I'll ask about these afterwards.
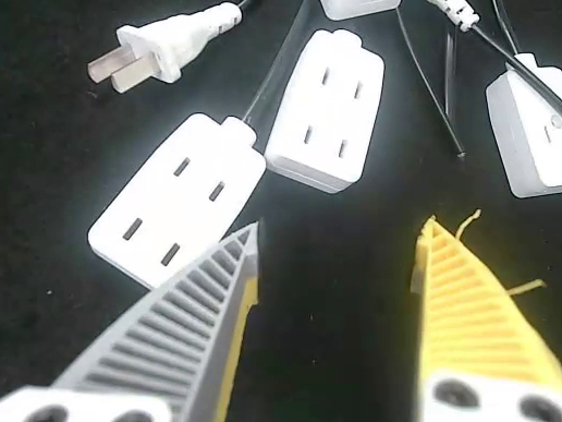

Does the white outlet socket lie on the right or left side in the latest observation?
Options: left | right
left
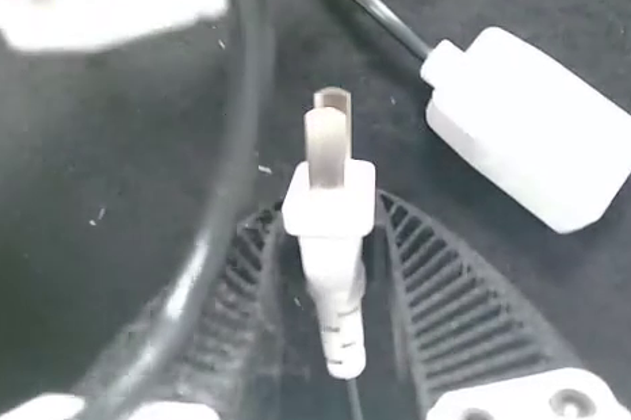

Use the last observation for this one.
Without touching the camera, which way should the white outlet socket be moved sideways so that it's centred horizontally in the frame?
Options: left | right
left
